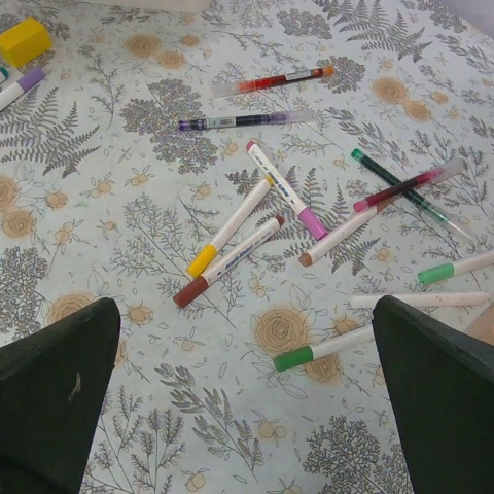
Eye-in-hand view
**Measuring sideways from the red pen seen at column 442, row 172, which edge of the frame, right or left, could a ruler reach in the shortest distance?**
right

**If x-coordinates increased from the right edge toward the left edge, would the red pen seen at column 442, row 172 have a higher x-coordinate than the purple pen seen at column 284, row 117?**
no

